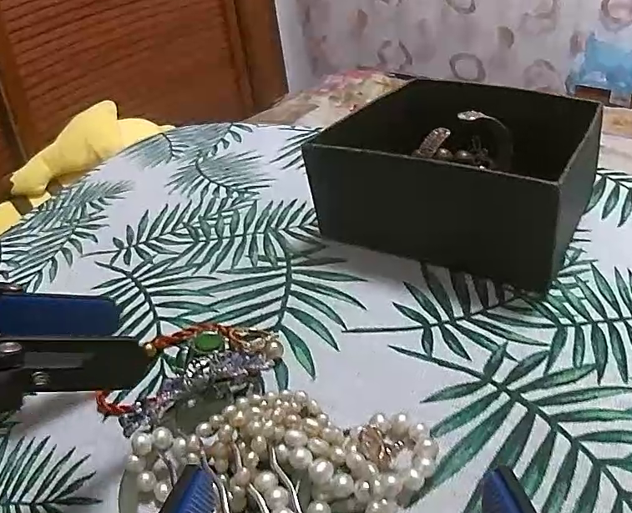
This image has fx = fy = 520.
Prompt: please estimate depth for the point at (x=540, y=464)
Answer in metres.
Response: 0.149 m.

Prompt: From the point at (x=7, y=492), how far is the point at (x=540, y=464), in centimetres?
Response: 21.3 cm.

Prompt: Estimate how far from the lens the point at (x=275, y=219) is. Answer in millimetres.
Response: 315 mm.

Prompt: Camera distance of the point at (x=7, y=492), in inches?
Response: 6.9 in.

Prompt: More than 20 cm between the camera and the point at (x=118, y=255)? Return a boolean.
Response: True

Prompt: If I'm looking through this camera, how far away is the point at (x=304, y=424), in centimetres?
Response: 16.1 cm.

